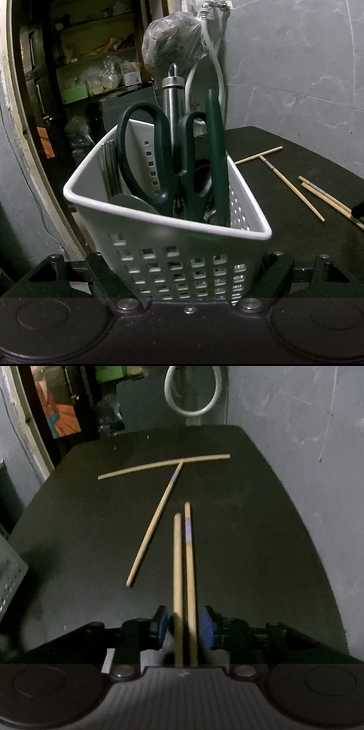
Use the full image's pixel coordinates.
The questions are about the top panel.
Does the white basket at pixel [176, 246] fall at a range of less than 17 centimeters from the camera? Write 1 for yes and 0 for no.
1
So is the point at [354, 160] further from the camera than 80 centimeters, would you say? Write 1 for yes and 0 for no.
0
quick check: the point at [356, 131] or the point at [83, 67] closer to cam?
point at [356, 131]
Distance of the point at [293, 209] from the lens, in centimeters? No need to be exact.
30
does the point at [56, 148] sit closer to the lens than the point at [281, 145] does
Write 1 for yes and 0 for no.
0
